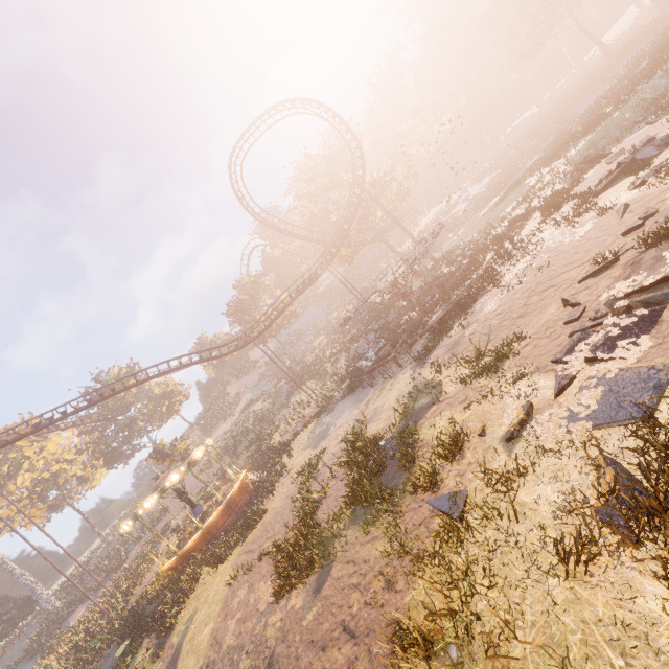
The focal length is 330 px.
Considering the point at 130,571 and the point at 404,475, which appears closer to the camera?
the point at 404,475

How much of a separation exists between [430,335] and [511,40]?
193 ft

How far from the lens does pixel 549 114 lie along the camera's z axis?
5134 centimetres

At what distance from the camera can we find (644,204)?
1167 cm

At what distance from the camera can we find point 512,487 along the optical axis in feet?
20.7

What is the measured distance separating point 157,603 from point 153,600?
0.91m

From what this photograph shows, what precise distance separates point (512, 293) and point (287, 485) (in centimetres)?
1505

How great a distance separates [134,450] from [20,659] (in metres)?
24.1

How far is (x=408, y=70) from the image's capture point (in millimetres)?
63500

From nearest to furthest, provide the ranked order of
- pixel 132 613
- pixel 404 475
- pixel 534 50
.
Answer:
pixel 404 475, pixel 132 613, pixel 534 50

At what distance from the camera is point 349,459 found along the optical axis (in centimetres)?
1424

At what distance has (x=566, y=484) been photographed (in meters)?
5.64

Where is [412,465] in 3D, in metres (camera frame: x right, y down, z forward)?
(2.28, 3.84, 9.79)

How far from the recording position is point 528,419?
7.66m

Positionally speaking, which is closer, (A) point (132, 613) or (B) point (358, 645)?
(B) point (358, 645)

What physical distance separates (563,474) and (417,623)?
340 cm

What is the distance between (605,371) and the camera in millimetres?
7156

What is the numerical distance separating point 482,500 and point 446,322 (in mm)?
12802

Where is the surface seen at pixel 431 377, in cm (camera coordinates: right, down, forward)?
(410, 184, 1417)

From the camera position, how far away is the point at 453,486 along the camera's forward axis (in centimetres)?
773

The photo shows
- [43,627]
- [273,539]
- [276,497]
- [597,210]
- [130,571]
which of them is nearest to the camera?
[273,539]

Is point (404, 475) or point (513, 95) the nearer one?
point (404, 475)

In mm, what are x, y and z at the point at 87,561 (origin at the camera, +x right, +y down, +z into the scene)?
(-37669, 34643, 50969)
